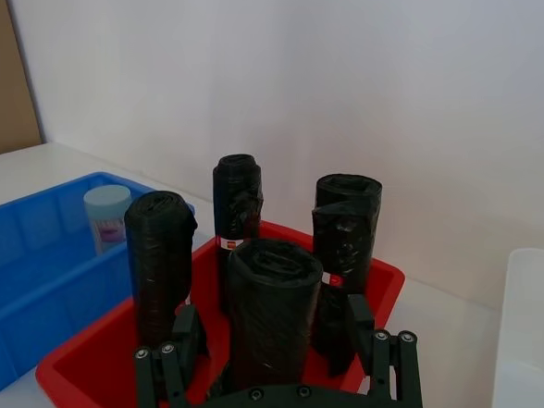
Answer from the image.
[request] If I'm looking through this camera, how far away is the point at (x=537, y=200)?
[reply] Roughly 33.8 cm.
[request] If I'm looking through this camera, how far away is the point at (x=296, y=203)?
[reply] Roughly 48.9 cm.
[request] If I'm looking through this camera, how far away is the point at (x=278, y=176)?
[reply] Roughly 48.8 cm.
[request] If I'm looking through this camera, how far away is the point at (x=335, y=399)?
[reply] Roughly 11.1 cm.
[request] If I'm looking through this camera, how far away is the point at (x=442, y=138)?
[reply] Roughly 36.1 cm.
